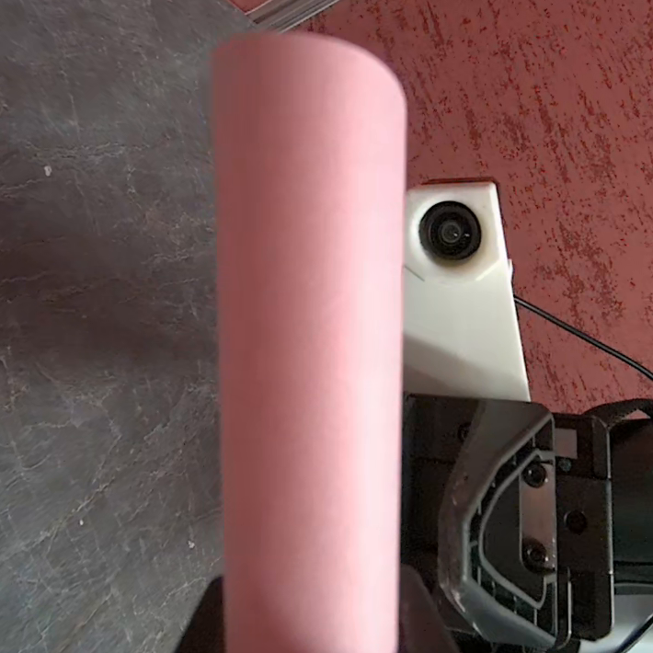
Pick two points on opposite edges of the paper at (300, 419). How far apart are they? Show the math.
Physical size ≈ 2.0 cm
Opposite edges: (221, 419), (401, 419)
Size in pixels = 401 - 221 = 180 px
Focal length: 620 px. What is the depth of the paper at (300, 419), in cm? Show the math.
Depth = focal length × physical size / size in pixels = 620 × 2.0 / 180 = 6.9 cm
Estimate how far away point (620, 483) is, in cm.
25.6
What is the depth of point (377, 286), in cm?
6.7
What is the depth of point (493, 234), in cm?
21.6
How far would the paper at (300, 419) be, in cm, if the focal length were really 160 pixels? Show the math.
Depth = focal length × physical size / size in pixels = 160 × 2.0 / 180 = 1.8 cm
